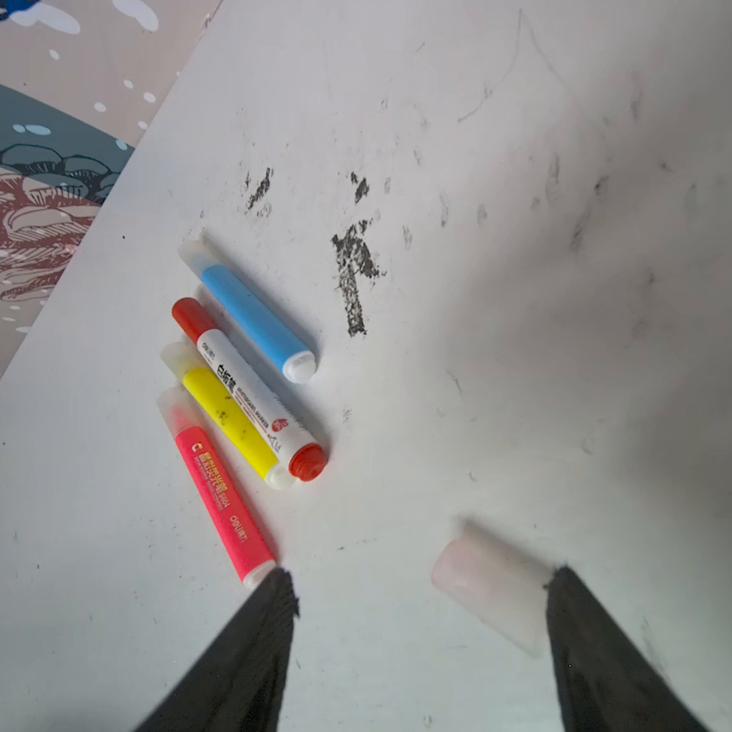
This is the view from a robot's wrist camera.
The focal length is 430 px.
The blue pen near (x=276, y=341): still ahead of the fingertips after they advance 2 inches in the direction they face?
yes
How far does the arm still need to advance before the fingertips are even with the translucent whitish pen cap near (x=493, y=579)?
1.2 inches along the approach axis.
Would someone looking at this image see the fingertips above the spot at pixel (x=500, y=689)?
Yes.
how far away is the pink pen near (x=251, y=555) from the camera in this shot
It's about 7.8 inches away.
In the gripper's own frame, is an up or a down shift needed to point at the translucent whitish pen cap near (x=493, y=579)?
It's down.
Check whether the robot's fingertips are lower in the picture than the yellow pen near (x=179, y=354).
Yes.
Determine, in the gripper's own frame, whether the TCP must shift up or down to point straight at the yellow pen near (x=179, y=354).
Move down.
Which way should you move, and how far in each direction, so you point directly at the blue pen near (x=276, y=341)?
Jog 2.5 inches left and 0.1 inches up.
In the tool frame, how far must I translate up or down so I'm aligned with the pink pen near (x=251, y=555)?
The gripper should go 3.3 inches down.
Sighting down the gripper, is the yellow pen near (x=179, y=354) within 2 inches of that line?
no
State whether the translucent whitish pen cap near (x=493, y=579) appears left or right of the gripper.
Right, I think.
